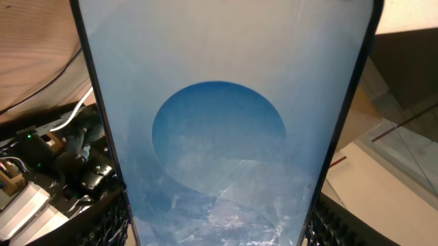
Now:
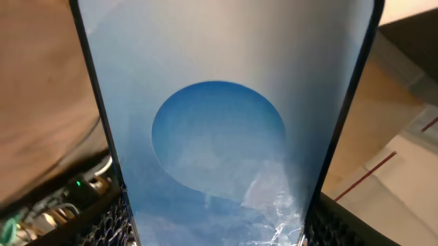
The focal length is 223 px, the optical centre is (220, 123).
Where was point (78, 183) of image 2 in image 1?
[28, 136]
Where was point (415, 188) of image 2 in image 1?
[354, 191]
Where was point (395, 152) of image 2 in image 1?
[346, 157]
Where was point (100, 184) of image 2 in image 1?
[53, 142]
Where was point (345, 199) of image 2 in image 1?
hidden
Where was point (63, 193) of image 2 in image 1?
[9, 144]
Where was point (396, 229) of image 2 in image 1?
hidden
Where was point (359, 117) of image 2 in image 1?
hidden
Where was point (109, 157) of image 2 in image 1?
[70, 114]
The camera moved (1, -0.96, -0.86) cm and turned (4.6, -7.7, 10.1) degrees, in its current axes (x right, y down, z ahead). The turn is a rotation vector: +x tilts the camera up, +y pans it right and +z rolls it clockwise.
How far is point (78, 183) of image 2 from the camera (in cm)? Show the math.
Match in image 1: (28, 136)
Lens distortion: small
Corrected for the turn = (28, 136) rotated by (-4.6, 7.7, -10.1) degrees = (79, 180)
Disparity in y = 180 − 183 = -3 px, too small to triangulate
Estimated depth ≈ 52.7 cm
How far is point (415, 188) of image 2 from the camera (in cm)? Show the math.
Match in image 1: (354, 191)
Lens distortion: small
Corrected for the turn = (354, 191) rotated by (-4.6, 7.7, -10.1) degrees = (416, 188)
Disparity in x = 416 − 415 = 1 px, too small to triangulate
Estimated depth ≈ 234.3 cm
